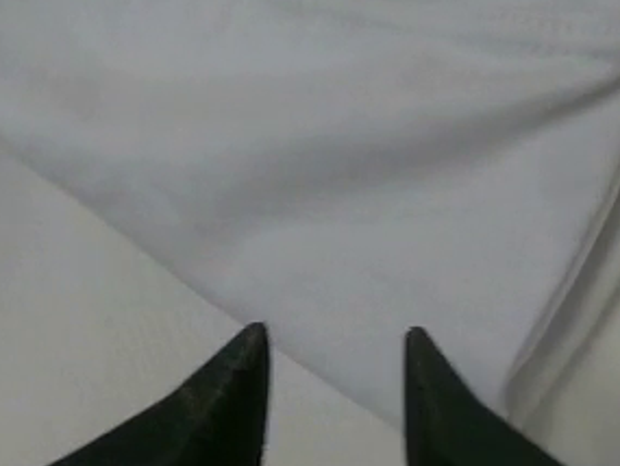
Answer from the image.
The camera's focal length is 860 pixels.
depth from camera for the point at (55,379)
I need it in inches. Answer: The depth is 12.1 in.
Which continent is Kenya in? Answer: Kenya is in Africa.
Depth estimate for the point near (305,46), please. I need it in inches. Answer: 10.0 in.
How much distance separates the camera from the point at (614,51)? I need it in inches. Answer: 8.1 in.
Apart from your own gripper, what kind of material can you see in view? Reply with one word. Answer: Fabric
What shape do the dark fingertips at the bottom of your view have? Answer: Tapered, like pointed wedges
Which is farther out, the point at (466,48) or the point at (16,146)? Answer: I'd go with the point at (16,146).
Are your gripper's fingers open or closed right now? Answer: The gripper's fingers are open, with a gap between them.
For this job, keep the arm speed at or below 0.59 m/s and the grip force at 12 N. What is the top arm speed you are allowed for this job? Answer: 0.59 m/s
